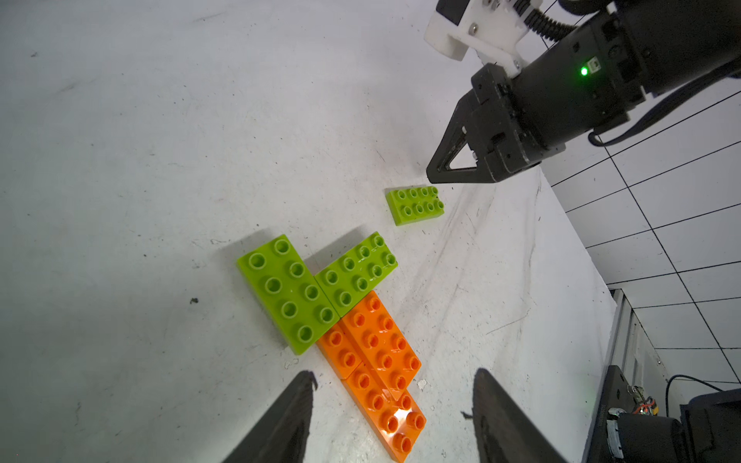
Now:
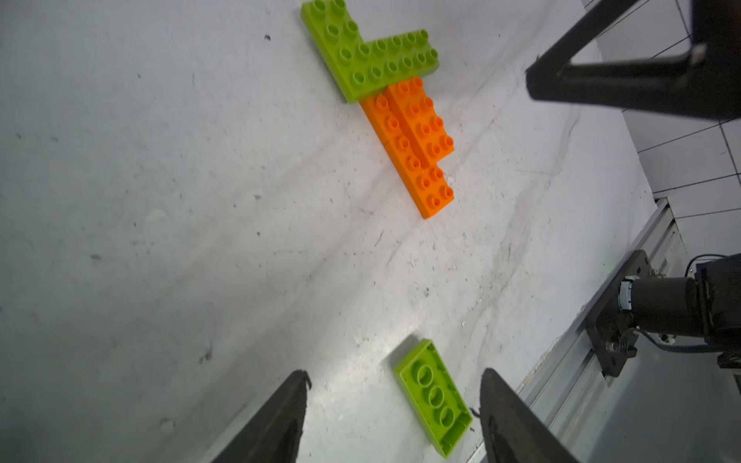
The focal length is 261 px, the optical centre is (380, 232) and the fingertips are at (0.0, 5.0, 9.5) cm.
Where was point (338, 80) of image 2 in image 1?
[282, 338]
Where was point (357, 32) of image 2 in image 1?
[302, 274]
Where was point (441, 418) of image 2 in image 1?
out of view
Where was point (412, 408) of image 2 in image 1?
out of view
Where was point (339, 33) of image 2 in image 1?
[280, 287]
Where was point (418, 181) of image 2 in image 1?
[382, 421]
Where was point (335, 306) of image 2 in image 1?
out of view
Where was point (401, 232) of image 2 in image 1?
out of view
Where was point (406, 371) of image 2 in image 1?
out of view
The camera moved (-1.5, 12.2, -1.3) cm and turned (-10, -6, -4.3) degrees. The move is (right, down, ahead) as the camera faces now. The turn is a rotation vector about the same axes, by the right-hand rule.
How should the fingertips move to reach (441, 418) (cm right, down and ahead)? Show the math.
Match in image 1: out of view, so can't triangulate
Estimated depth: about 18.1 cm
Right of the camera: about 4.2 cm
Down from the camera: about 12.1 cm
Offset = (right, down, depth) - fingertips = (4.2, 12.1, 18.1) - (0.0, 5.0, 9.5) = (4.2, 7.1, 8.6) cm
Between the fingers? no
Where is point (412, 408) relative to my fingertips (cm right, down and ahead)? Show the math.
Match in image 1: out of view, so can't triangulate
Estimated depth: about 18.0 cm
Right of the camera: about 2.1 cm
Down from the camera: about 11.4 cm
Offset = (right, down, depth) - fingertips = (2.1, 11.4, 18.0) - (0.0, 5.0, 9.5) = (2.1, 6.4, 8.5) cm
Between the fingers? no
